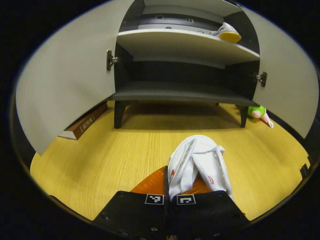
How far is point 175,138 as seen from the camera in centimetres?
27.3

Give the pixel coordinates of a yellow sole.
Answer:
(226, 33)

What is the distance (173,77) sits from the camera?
454 mm

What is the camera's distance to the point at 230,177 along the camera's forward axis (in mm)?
148

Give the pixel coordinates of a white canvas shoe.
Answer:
(200, 160)

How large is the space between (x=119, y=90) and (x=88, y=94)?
136mm

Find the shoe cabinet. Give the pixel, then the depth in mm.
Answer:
[178,93], 252 mm

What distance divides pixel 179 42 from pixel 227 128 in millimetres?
341

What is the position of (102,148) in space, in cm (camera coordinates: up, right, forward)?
(-8.0, -15.1, 23.9)

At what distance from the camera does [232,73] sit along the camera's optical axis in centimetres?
34.6

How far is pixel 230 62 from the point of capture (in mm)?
306

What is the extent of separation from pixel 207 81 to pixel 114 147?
504 mm

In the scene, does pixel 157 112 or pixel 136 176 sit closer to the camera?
pixel 136 176

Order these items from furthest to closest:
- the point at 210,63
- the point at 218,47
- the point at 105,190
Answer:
the point at 210,63 → the point at 218,47 → the point at 105,190

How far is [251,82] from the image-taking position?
23.9cm

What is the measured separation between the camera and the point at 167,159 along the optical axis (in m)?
0.211

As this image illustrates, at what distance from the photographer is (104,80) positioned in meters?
0.205

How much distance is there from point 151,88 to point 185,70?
0.817ft

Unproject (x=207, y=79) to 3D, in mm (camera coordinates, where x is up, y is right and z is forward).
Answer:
(227, 228, 450)
